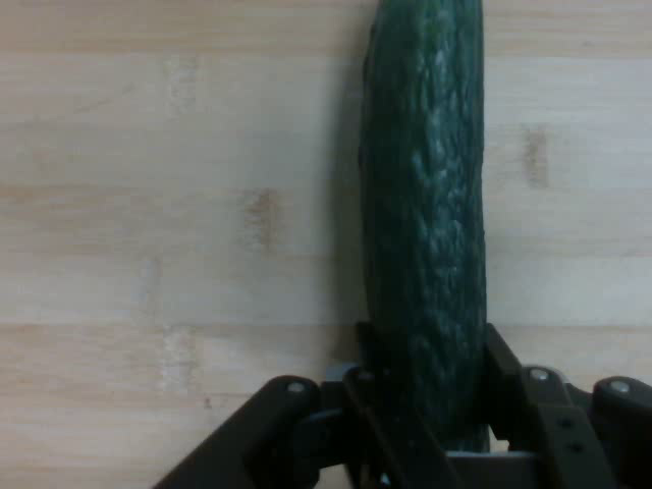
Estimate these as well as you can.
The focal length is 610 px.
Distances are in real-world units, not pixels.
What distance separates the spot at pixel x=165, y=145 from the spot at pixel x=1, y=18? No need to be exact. 74 mm
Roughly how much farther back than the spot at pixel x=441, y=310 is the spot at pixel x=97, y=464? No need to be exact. 60 mm
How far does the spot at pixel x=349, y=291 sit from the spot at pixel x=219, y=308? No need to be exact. 47 mm
